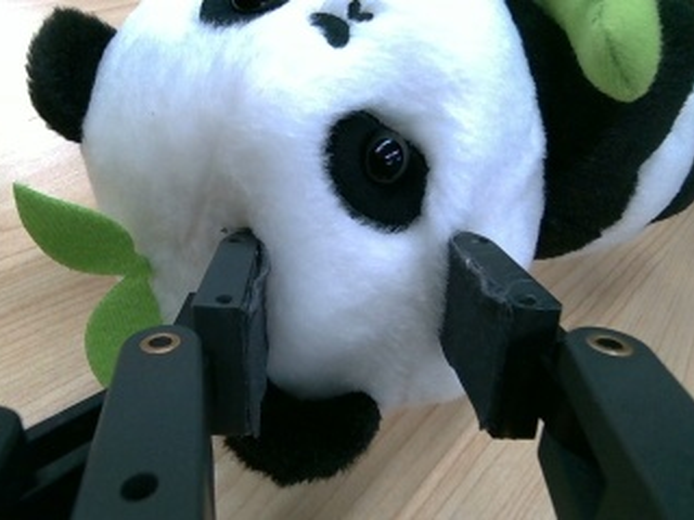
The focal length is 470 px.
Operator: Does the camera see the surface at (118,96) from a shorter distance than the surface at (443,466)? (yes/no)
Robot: Yes.
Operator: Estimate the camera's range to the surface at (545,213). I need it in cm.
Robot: 11.0cm.
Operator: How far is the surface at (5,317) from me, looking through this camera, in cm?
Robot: 13.8cm.
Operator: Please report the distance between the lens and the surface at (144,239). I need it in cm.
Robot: 11.3cm.
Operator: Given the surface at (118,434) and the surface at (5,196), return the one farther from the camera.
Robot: The surface at (5,196).
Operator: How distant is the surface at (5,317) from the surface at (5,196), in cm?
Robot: 5.2cm.
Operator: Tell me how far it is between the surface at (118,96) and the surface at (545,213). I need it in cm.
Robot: 9.8cm.
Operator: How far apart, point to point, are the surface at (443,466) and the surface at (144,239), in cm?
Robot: 11.4cm.
